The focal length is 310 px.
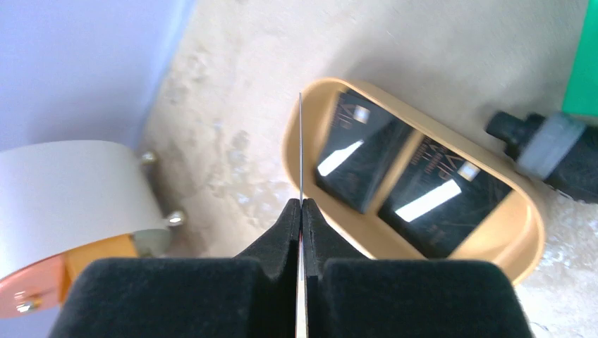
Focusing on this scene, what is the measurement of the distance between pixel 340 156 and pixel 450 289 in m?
0.22

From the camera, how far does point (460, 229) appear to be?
0.712ft

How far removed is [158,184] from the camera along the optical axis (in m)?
0.56

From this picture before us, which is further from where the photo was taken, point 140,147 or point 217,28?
point 140,147

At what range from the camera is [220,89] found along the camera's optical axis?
382 mm

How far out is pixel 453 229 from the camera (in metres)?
0.22

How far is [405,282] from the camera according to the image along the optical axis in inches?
1.30

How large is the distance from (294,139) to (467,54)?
142 millimetres

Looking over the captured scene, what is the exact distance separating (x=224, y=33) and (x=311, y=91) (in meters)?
0.18

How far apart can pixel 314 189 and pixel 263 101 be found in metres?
0.13

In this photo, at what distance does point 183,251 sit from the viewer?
54.4 cm

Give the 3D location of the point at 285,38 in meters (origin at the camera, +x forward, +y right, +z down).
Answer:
(0.297, -0.019, -0.133)

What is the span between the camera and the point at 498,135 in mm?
175

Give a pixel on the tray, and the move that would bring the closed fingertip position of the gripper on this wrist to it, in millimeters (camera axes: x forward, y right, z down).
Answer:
(525, 239), offset (41, 141, 26)

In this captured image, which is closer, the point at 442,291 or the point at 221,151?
the point at 442,291

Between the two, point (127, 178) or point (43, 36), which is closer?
point (43, 36)

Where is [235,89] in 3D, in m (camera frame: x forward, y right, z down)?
(0.363, -0.083, -0.100)

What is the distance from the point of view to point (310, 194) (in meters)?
0.26
